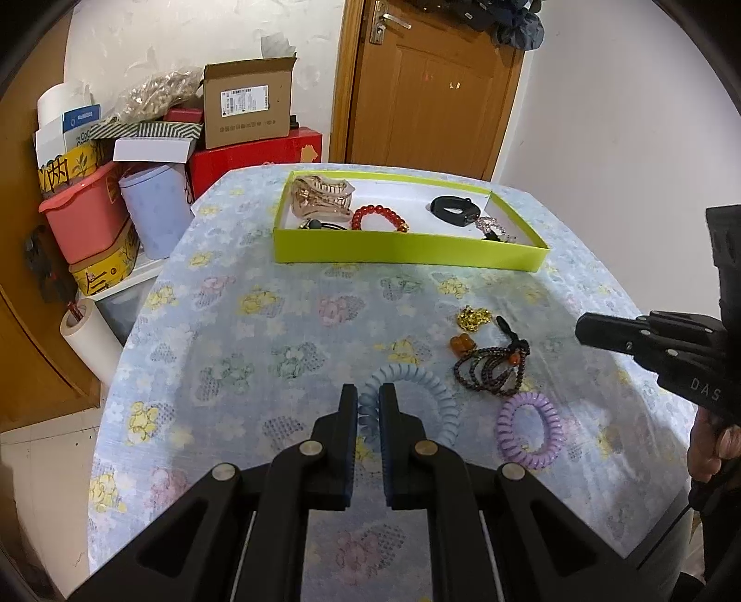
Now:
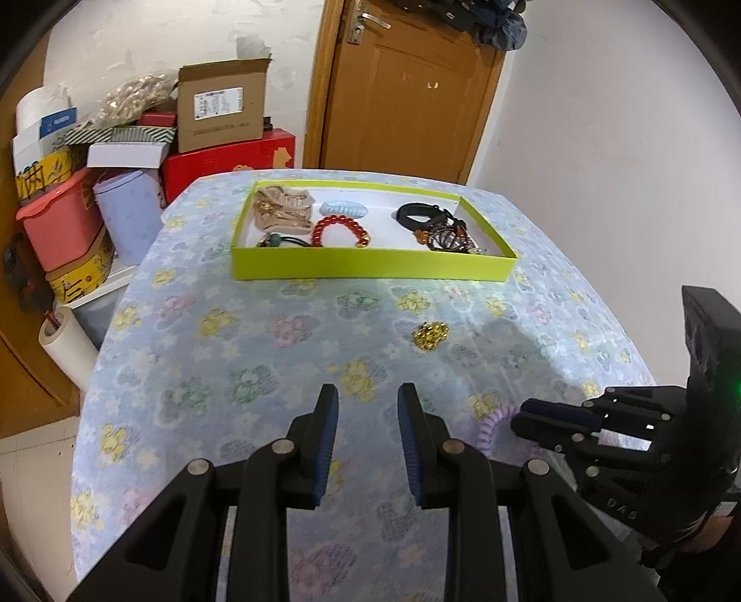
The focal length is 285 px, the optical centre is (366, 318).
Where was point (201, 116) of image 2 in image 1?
[227, 113]
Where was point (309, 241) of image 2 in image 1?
[349, 228]
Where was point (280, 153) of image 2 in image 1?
[307, 151]
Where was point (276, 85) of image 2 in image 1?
[301, 84]
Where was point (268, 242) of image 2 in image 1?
[309, 227]
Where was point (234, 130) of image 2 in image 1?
[260, 128]
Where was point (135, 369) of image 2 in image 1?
[171, 347]
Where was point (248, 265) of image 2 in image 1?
[291, 247]
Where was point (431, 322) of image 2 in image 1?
[473, 305]
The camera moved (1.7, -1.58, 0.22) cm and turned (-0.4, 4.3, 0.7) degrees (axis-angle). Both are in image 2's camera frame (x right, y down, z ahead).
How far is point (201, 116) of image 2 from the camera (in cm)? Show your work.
In image 1: (227, 113)
Lens distortion: too large to triangulate
Depth ≈ 50.2 cm
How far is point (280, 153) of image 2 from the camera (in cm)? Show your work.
In image 1: (307, 151)
Lens distortion: too large to triangulate
Depth ≈ 71.2 cm
